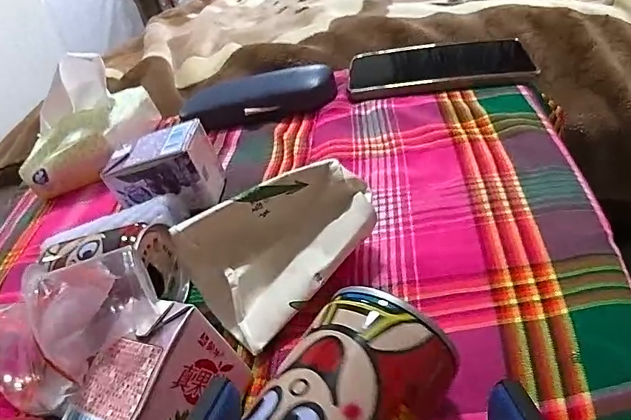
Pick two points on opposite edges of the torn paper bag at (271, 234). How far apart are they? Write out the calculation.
True size: about 5.6 cm
Edge pixels: (232, 198), (323, 283)
Apparent size = sqrt((323 - 232)^2 + (283 - 198)^2) = 125 px
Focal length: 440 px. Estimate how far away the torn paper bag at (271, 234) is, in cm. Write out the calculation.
Distance = focal length * true size / apparent size = 440 * 5.6 / 125 = 19.7 cm
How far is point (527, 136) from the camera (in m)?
0.254
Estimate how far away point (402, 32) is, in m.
0.491
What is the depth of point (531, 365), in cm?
15.8
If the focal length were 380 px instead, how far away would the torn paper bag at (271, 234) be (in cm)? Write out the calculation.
Distance = focal length * true size / apparent size = 380 * 5.6 / 125 = 17.0 cm
